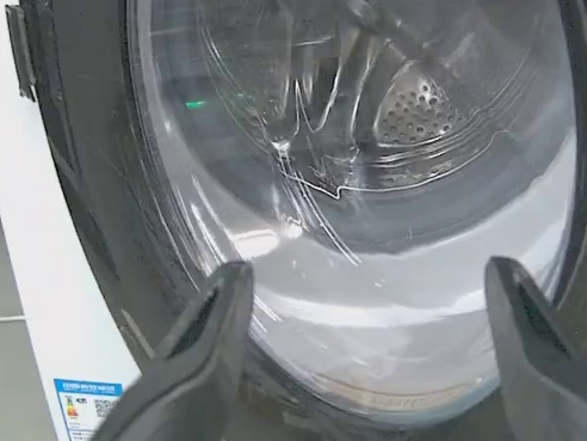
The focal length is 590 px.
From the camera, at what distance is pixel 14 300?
97.3 cm

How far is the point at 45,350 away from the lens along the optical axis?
595mm

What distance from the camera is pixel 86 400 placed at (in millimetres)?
620

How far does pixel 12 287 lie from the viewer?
1001 mm

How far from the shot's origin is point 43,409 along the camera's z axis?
76.7cm

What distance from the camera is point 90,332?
1.888 ft
